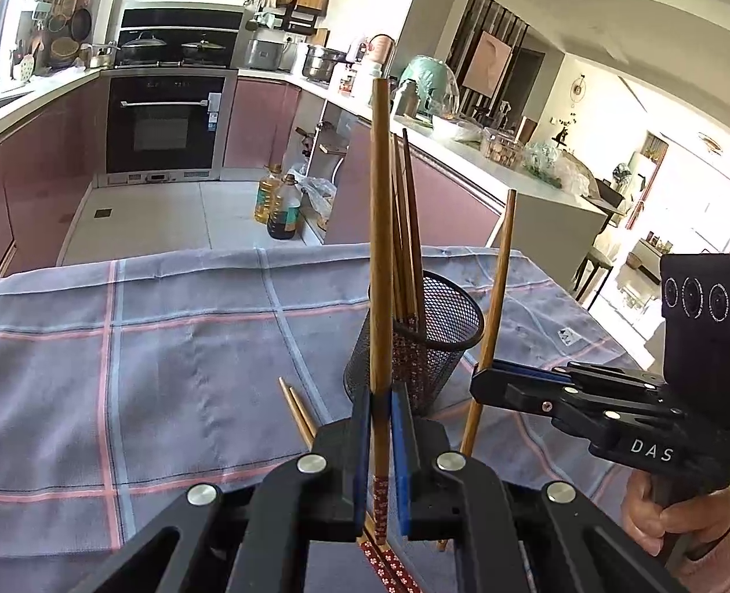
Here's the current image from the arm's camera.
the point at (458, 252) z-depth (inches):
21
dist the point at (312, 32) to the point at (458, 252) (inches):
102
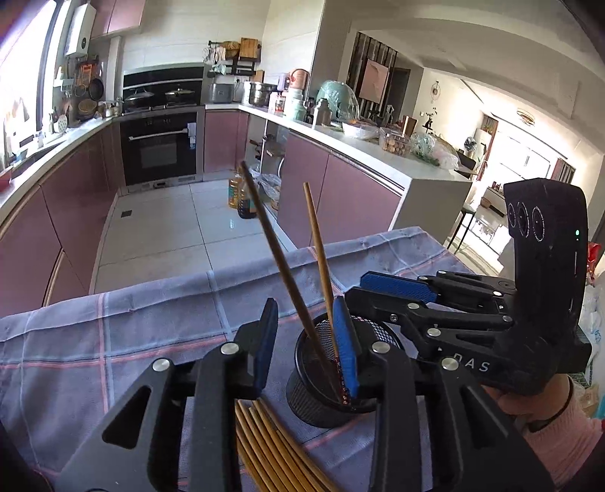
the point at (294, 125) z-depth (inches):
43
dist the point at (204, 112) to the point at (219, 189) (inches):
29
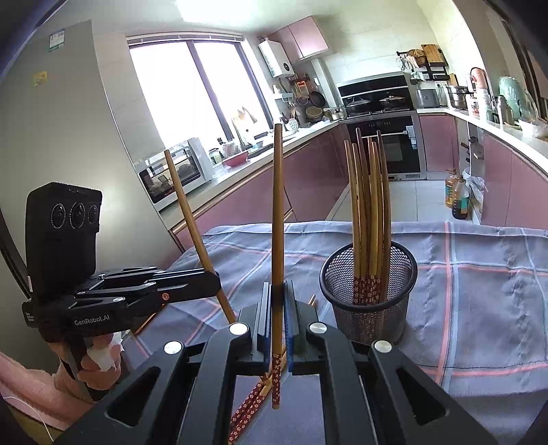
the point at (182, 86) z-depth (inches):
50
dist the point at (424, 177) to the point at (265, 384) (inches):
95
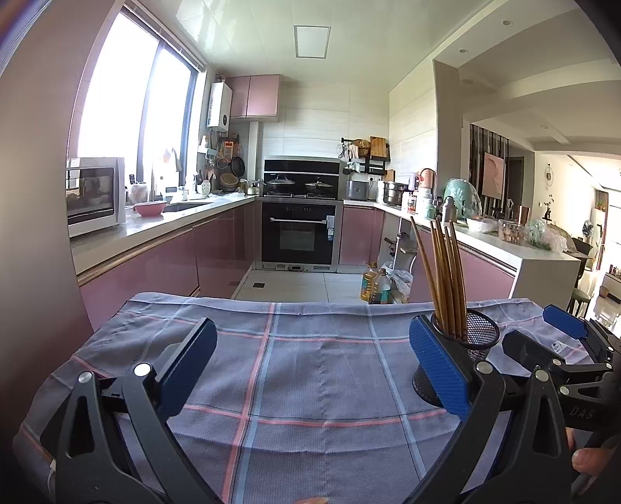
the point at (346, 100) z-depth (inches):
99
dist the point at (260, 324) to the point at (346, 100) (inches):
116
